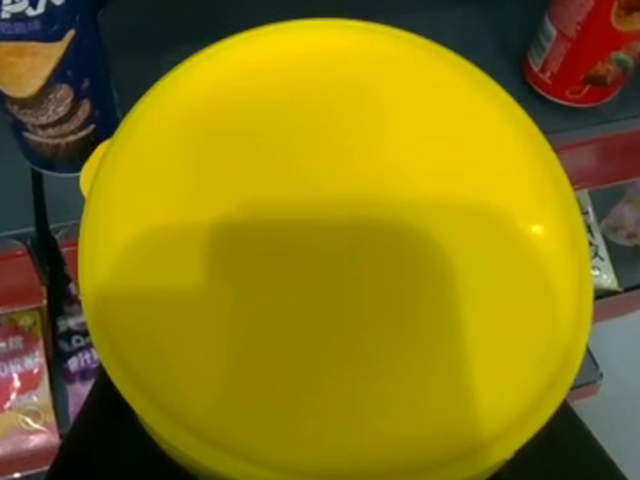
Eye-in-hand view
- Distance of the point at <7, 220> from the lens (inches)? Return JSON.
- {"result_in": 12.8}
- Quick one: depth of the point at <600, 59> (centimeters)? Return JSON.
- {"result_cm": 38.2}
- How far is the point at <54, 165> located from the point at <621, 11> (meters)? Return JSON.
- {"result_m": 0.342}
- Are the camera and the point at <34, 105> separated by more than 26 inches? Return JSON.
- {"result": false}
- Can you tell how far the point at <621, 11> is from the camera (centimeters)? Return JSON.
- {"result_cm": 35.7}
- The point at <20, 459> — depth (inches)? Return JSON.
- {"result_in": 24.8}
